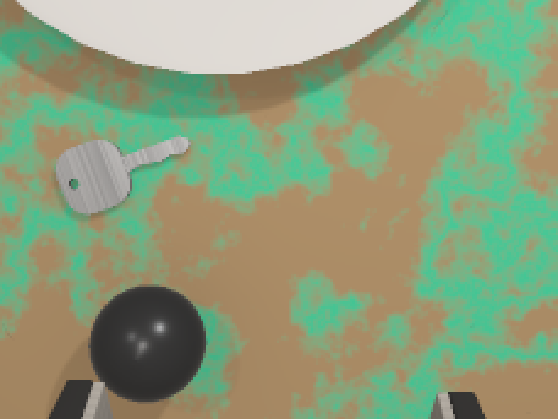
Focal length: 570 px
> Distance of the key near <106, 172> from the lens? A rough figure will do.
Approx. 0.21 m.
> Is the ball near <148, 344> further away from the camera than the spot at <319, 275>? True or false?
False.
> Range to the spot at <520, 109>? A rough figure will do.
Approx. 0.21 m.
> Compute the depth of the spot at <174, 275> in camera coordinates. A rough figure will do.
Approx. 0.22 m.
